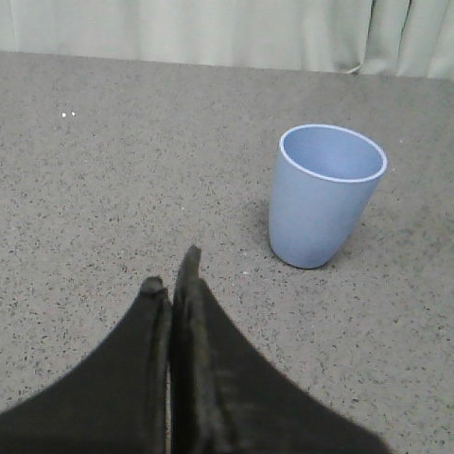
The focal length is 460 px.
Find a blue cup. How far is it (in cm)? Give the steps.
Pixel: (331, 169)
Edges: (278, 255), (347, 128)
Apparent size = √((347 - 278)² + (255 - 128)²) = 145 px
Actual size ≈ 11.9 cm
Depth = focal length · actual size / apparent size = 460 · 11.9 / 145 = 37.8 cm
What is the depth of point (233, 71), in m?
0.709
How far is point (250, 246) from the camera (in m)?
0.417
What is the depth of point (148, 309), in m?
0.103
